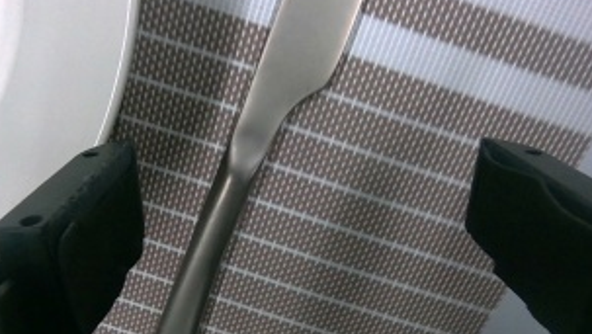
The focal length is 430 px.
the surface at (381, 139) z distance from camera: 13.0 cm
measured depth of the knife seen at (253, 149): 13.1 cm
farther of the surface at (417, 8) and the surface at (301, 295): the surface at (301, 295)
